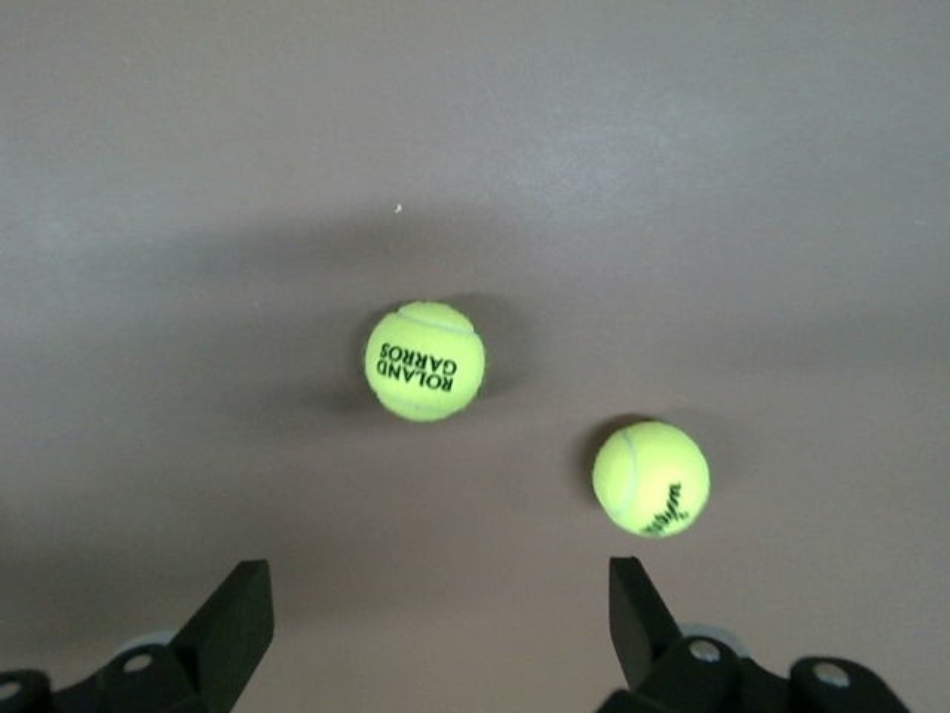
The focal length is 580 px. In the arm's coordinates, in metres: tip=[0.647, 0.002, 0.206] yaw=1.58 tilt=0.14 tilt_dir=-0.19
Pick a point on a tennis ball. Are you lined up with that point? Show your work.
Tennis ball: pixel (423, 360)
Spot straight below the gripper: (463, 396)
Gap right in the image ~ -0.020 m
Gap up in the image ~ 0.023 m
Image right, in the arm's axes = (cos(yaw), sin(yaw)) = (cos(1.58), sin(1.58)) = (-0.009, 1.000)
Image up, in the arm's axes = (-sin(yaw), cos(yaw)) = (-1.000, -0.009)
Move = gap right * image right + gap up * image up = -0.020 * (-0.009, 1.000) + 0.023 * (-1.000, -0.009) = (-0.023, -0.020) m
Target = tip + move = (0.647, 0.002) + (-0.023, -0.020) = (0.624, -0.018) m
Distance to move = sqrt((-0.023)**2 + (-0.020)**2) = 0.030 m
Lined up (within 0.02 m)? 0.030 >= 0.02, so no
